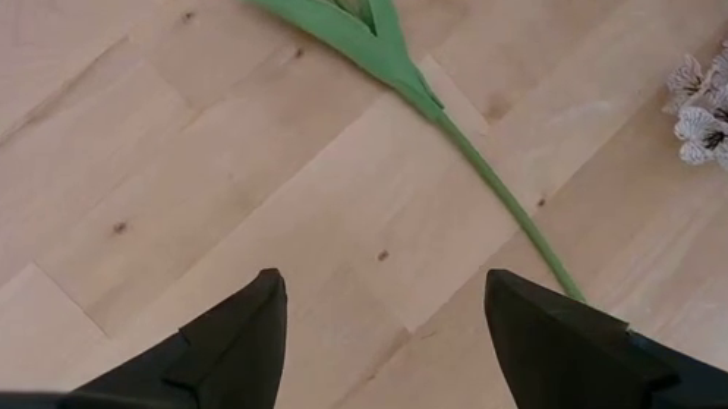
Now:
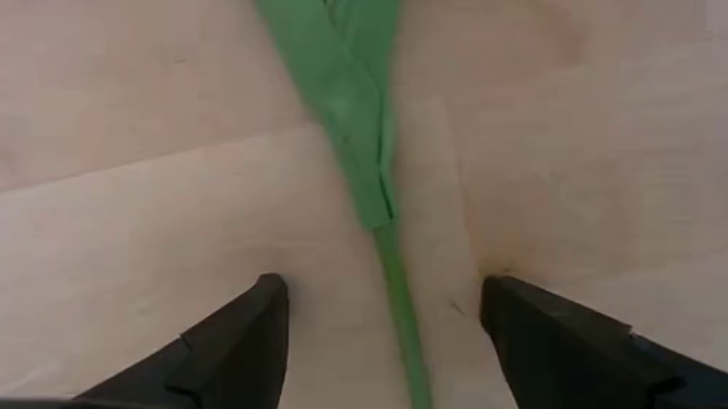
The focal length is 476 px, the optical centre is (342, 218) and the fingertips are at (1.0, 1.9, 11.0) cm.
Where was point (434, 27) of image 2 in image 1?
[411, 30]
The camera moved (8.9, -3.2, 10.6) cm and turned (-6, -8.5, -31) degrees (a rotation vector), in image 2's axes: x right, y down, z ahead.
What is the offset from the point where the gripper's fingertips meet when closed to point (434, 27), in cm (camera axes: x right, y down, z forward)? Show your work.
Match in image 1: (411, 30)
Lens distortion: small
With the camera's turn undone = (411, 30) rotated by (6, 8.5, 31) degrees = (597, 50)
Disparity in x = 597 - 434 = 163 px
Pixels from centre = 597 - 342 = 255 px
Depth = (focal length × move right - pixels from centre × move ahead) / disparity = (476 × 8.9 - 255 × 10.6) / 163 = (4236.4 - 2703) / 163 = 1533.4 / 163 = 9.4 cm
Right of the camera = (x - centre x) × depth / focal length = (434 - 342) × 9.4 / 476 = 1.8 cm
Down from the camera = (y - centre y) × depth / focal length = (27 - 218) × 9.4 / 476 = -3.8 cm
From the fingertips = (right, down, depth) - fingertips = (1.8, -3.8, 9.4) - (1.0, 1.9, 11.0) = (0.8, -5.7, -1.6) cm
Is that point where the fingertips would close? no
